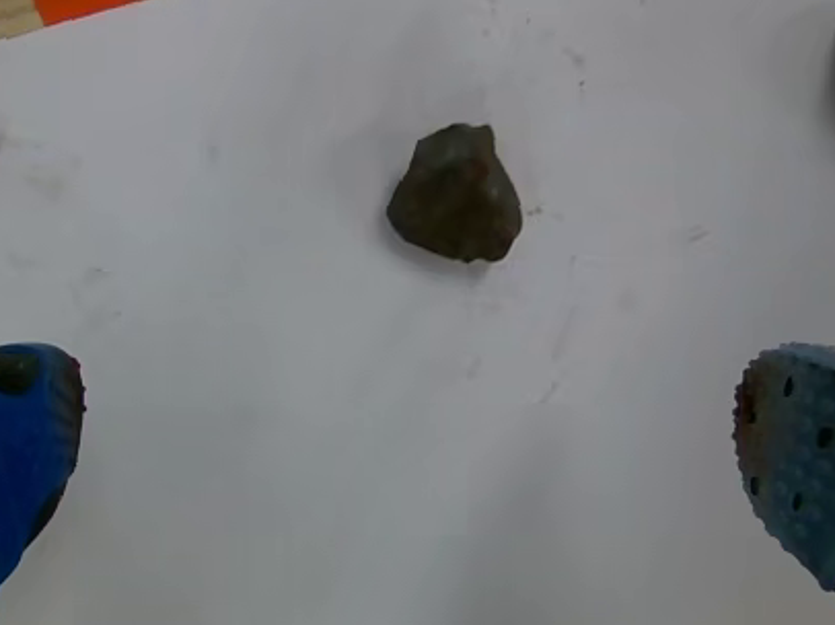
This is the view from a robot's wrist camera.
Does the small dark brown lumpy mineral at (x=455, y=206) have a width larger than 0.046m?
no
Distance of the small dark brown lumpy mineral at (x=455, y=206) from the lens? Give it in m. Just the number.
0.152
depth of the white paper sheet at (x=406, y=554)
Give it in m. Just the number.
0.188
